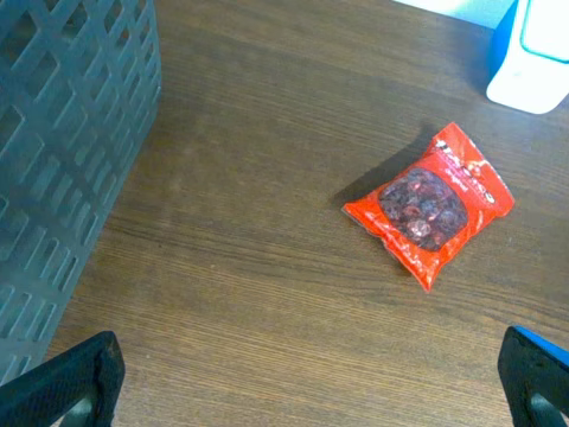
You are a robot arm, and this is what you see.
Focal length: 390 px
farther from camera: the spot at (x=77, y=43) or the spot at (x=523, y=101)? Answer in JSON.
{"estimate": "spot at (x=523, y=101)"}
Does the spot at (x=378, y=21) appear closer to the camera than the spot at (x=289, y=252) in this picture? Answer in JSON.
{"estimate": false}
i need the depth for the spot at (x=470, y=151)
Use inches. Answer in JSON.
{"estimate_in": 16.3}
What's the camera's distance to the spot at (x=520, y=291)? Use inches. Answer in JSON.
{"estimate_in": 14.9}
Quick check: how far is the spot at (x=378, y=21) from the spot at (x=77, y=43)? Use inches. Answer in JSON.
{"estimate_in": 16.2}
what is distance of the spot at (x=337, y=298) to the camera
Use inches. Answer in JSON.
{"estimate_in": 14.3}
